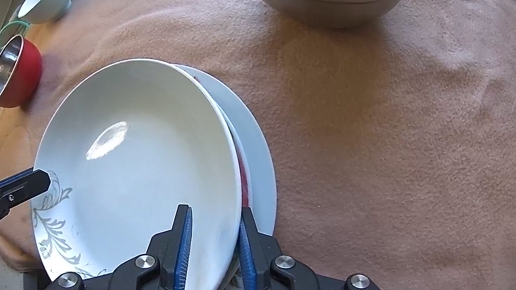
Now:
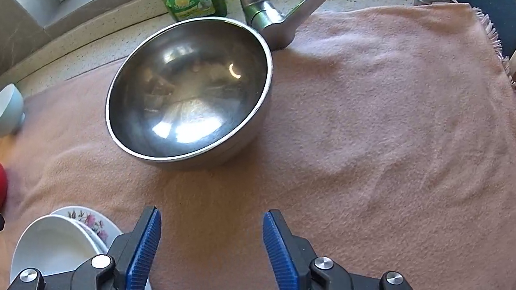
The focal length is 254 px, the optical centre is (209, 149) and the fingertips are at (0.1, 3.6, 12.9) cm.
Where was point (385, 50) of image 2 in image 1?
out of view
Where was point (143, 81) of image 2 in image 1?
out of view
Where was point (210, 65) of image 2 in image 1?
out of view
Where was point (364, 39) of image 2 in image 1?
out of view
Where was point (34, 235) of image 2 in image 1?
[78, 99]
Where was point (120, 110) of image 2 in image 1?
out of view
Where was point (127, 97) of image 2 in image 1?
out of view
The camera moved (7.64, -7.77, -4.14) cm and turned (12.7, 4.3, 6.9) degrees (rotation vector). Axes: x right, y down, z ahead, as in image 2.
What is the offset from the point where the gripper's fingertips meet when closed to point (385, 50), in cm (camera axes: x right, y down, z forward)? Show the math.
Match in image 1: out of view, so can't triangulate
Estimated depth ≈ 22.0 cm
Right of the camera ≈ 19.9 cm
Down from the camera ≈ -11.2 cm
Offset = (right, down, depth) - fingertips = (19.9, -11.2, 22.0) - (0.1, 3.6, 12.9) = (19.8, -14.8, 9.1) cm
Between the fingers? no
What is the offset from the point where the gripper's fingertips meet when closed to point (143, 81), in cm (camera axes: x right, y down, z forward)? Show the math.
Match in image 1: out of view, so can't triangulate
Estimated depth ≈ 23.4 cm
Right of the camera ≈ -6.4 cm
Down from the camera ≈ -6.6 cm
Offset = (right, down, depth) - fingertips = (-6.4, -6.6, 23.4) - (0.1, 3.6, 12.9) = (-6.5, -10.2, 10.5) cm
Between the fingers? no
